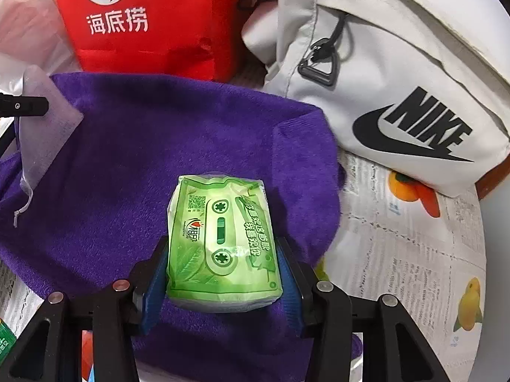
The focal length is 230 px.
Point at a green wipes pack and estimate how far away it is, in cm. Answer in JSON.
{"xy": [223, 265], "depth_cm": 9.7}
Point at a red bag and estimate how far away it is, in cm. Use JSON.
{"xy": [144, 1], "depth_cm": 15.2}
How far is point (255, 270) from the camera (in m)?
0.095
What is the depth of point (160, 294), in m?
0.086
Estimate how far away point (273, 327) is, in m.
0.103
